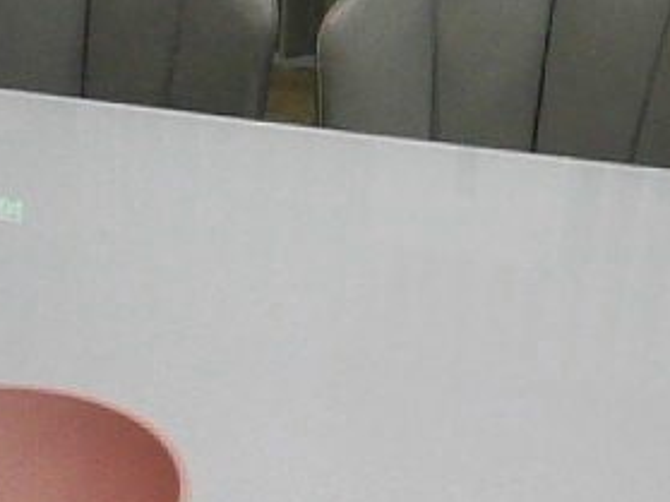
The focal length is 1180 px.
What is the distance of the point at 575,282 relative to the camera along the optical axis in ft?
2.180

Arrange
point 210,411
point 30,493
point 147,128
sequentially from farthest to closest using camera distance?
point 147,128
point 210,411
point 30,493

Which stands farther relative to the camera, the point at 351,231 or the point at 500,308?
the point at 351,231

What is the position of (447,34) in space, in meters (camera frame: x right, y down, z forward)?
(0.118, -0.225, 1.242)

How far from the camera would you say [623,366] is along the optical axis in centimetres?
57.0

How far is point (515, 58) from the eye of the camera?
4.102ft

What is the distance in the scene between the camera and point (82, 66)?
1.368 meters

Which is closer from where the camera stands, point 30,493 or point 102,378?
point 30,493

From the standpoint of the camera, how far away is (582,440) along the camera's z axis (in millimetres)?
504

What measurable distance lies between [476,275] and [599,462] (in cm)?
19.4

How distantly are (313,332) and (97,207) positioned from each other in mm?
203

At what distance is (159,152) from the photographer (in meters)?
0.830

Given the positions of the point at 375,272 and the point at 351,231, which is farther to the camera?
the point at 351,231

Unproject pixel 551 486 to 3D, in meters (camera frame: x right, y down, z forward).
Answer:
(0.087, 0.095, 0.470)

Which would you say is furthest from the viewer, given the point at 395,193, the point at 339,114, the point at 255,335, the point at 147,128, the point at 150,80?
the point at 150,80

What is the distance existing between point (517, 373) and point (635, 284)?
14.3 cm

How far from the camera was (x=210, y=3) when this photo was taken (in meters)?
1.263

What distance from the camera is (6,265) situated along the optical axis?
0.644 m

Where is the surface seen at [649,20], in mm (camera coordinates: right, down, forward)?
(320, -235, 1193)

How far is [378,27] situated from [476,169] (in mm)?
408

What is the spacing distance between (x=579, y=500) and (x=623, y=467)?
0.035 meters

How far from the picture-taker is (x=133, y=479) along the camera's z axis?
39.0 centimetres

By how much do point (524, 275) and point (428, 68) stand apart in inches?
24.03
